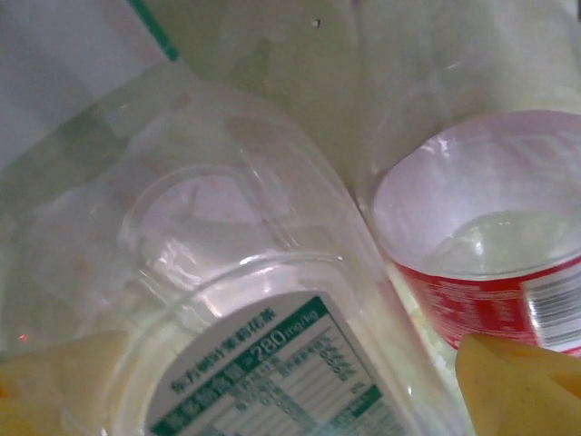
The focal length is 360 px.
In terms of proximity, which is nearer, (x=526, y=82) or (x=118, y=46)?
(x=118, y=46)

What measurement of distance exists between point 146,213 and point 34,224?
0.082ft

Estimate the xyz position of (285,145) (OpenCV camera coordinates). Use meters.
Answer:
(-0.001, -0.020, 0.102)

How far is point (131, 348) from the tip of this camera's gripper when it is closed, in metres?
0.046

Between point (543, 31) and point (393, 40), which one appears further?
point (543, 31)

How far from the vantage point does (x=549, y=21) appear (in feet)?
0.403

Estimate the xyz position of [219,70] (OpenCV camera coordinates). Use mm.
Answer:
(-17, -36, 86)

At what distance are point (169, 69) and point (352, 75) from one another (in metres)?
0.050

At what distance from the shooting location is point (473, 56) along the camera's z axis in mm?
116

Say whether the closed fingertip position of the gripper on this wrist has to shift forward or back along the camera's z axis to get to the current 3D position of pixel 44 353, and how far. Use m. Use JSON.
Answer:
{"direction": "back", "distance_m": 0.022}

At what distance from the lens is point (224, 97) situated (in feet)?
0.293

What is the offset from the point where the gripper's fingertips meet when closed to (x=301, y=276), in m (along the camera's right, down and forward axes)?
(0.003, -0.010, 0.024)

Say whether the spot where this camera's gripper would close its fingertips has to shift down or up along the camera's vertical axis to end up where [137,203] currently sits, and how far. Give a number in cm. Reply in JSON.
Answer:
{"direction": "up", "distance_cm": 3.3}

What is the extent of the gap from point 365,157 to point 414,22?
0.135ft

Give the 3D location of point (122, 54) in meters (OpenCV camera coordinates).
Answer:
(-0.037, -0.035, 0.077)

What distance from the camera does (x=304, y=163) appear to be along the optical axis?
106 mm

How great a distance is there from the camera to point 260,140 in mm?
98

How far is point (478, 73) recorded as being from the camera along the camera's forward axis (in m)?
0.120

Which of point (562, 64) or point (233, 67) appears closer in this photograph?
point (233, 67)

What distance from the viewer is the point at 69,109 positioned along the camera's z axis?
0.253ft

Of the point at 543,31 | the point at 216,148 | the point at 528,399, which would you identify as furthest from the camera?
the point at 543,31

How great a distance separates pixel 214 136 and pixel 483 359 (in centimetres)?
8.5

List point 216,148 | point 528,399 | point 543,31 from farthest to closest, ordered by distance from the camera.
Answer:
point 543,31 → point 216,148 → point 528,399

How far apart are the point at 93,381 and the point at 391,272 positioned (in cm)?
10.1

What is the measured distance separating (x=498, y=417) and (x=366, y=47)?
9.7cm

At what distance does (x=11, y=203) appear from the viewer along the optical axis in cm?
8.0

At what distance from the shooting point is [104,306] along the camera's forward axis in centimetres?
9.7
